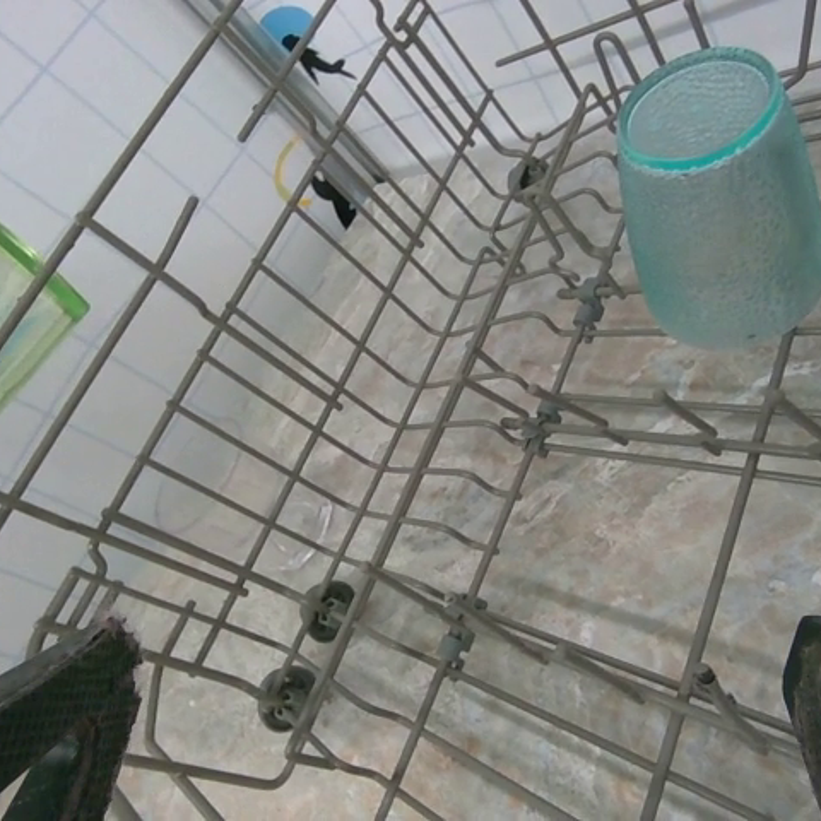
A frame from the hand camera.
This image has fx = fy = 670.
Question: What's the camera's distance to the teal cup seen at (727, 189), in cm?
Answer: About 22 cm

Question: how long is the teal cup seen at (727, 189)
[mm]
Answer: About 114 mm

